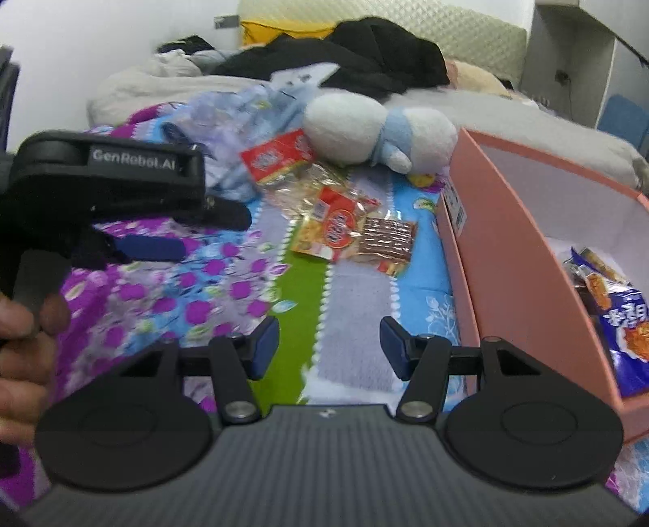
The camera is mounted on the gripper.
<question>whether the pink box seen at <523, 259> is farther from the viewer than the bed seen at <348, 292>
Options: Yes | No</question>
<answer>No</answer>
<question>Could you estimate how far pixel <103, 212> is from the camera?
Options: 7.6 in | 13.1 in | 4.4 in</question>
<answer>4.4 in</answer>
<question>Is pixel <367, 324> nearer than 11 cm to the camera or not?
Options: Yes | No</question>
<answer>No</answer>
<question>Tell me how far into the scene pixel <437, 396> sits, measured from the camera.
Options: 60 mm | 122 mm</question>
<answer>60 mm</answer>
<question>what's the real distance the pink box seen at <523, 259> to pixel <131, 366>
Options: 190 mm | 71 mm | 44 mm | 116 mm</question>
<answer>190 mm</answer>
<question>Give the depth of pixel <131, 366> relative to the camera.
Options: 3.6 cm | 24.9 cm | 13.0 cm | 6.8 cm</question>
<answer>6.8 cm</answer>
